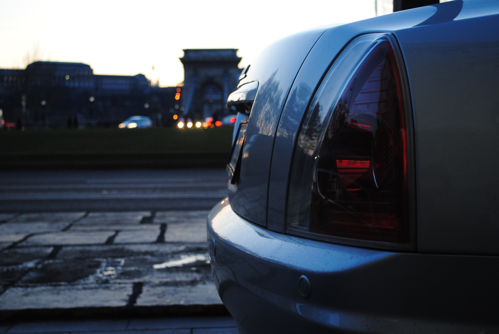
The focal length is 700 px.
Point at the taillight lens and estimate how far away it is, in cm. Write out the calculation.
Position in the image: (355, 151)
Edge pixels: (341, 240), (371, 34)
Apparent size = sqrt((371 - 341)**2 + (240 - 34)**2) = 208 px
Actual size ~ 38.0 cm
Distance from the camera = focal length * actual size / apparent size = 700 * 38.0 / 208 = 127.9 cm
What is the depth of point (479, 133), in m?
1.194
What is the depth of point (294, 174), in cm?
133.0
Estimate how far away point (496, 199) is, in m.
1.186
